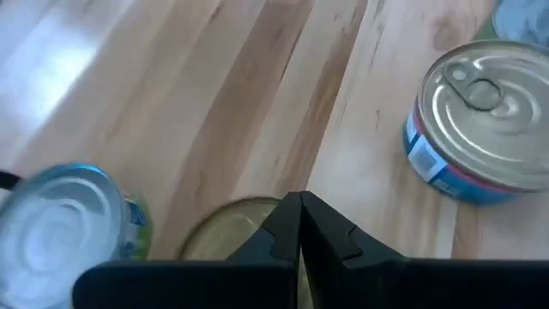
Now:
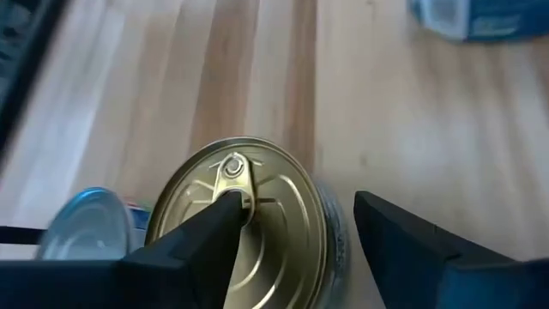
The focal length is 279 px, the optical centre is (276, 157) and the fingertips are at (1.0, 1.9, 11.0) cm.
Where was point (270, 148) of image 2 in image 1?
[268, 202]
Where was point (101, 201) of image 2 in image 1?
[94, 180]
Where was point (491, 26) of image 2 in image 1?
[445, 186]
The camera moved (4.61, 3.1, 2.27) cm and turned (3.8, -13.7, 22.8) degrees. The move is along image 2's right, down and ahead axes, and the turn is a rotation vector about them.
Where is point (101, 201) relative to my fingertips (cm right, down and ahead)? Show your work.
Match in image 1: (94, 180)
Lens distortion: small
Without the rotation = (94, 180) rotated by (-3.8, 13.7, -22.8) degrees = (198, 245)
Parallax in x = 198 - 101 = 97 px
Pixels from centre = 198 - 276 = -78 px
Depth = (focal length * move right - pixels from centre * move ahead) / parallax = (279 * 4.61 - (-78) * 2.27) / 97 = (1286.19 - (-177.06)) / 97 = 1463.25 / 97 = 15.1 cm
Right of the camera = (x - centre x) * depth / focal length = (101 - 276) * 15.1 / 279 = -9.5 cm
Down from the camera = (y - centre y) * depth / focal length = (201 - 157) * 15.1 / 279 = 2.4 cm
From the fingertips = (right, down, depth) - fingertips = (-9.5, 2.4, 15.1) - (1.0, 1.9, 11.0) = (-10.5, 0.5, 4.1) cm
Between the fingers? no
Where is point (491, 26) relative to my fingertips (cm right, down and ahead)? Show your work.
Match in image 1: (445, 186)
Lens distortion: small
Without the rotation = (445, 186) rotated by (-3.8, 13.7, -22.8) degrees = (554, 115)
Parallax in y = 115 - 26 = 89 px
Pixels from centre = 115 - 157 = -42 px
Depth = (focal length * move down - pixels from centre * move ahead) / parallax = (279 * 3.1 - (-42) * 2.27) / 89 = (864.9 - (-95.34)) / 89 = 960.24 / 89 = 10.8 cm
Right of the camera: about 8.4 cm
Down from the camera: about -5.2 cm
From the fingertips = (right, down, depth) - fingertips = (8.4, -5.2, 10.8) - (1.0, 1.9, 11.0) = (7.4, -7.1, -0.2) cm
Between the fingers? no
